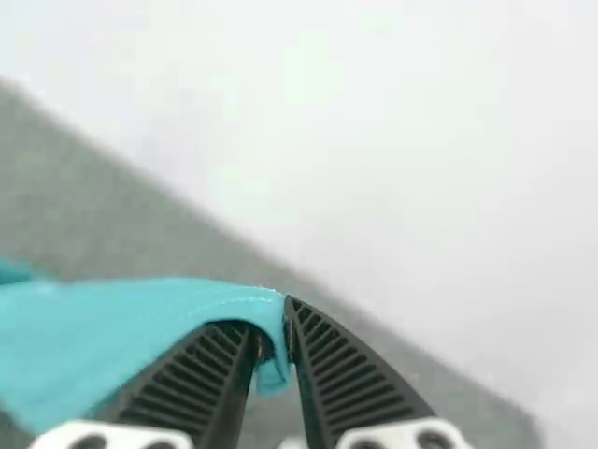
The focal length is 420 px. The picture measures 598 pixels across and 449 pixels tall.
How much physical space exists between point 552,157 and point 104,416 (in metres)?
0.484

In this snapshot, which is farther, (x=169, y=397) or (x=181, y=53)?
(x=181, y=53)

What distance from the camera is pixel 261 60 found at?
1.409 ft

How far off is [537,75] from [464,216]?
164 mm

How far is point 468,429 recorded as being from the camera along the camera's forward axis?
1.749ft

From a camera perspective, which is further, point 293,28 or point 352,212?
point 352,212

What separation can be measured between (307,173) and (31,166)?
30.2cm

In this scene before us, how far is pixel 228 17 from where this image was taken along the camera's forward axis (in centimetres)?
40.9

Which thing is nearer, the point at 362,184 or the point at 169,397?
the point at 169,397

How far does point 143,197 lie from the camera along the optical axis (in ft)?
1.669

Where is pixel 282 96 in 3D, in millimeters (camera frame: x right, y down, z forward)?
(-12, -131, 450)

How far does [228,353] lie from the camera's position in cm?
10.4

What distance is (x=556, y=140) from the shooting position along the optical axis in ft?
1.416

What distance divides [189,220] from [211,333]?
1.407 ft

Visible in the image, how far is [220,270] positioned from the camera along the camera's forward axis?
0.495 metres

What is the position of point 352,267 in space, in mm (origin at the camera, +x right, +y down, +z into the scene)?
(77, 63, 560)

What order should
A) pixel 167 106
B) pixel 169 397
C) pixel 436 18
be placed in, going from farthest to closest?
pixel 167 106 > pixel 436 18 > pixel 169 397

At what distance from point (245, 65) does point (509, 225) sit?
34.5 cm

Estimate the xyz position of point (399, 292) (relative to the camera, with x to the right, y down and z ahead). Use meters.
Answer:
(0.141, 0.097, 0.569)

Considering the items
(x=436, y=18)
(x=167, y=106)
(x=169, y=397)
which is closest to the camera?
(x=169, y=397)

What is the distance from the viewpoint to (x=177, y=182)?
0.531m

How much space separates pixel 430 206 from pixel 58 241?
400 mm

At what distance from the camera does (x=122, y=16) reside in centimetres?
42.3
